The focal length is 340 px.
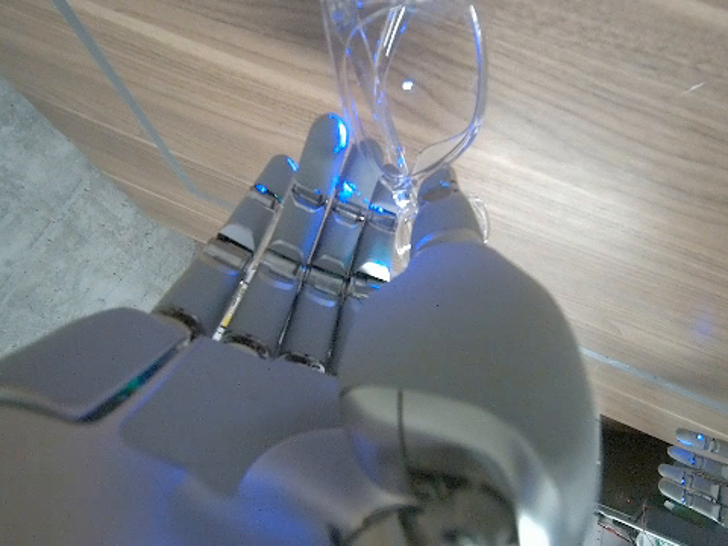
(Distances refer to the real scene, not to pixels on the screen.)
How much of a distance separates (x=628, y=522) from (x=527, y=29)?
2485 millimetres

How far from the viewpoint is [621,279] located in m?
0.297

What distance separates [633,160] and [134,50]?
38.2cm

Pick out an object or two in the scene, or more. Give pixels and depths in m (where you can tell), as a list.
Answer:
- wood table (671, 181): 0.202 m
- glasses (404, 91)

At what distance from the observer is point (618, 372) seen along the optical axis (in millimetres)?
468

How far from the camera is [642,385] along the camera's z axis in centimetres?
47.2

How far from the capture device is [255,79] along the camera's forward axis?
0.857 ft

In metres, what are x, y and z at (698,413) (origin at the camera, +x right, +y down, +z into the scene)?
(0.475, 0.185, 0.479)

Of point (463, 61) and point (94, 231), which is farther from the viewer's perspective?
point (94, 231)

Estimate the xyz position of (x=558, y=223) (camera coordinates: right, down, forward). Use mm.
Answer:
(153, -35, 267)

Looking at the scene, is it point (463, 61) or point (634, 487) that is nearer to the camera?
point (463, 61)

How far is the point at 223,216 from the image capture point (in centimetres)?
54.5

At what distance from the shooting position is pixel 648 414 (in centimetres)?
56.8

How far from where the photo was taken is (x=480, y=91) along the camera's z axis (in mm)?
200

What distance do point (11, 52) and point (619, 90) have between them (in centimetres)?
57.1

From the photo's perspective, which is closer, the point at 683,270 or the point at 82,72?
the point at 683,270

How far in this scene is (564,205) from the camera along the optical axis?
24.9 centimetres

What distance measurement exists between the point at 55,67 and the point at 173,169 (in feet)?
0.470
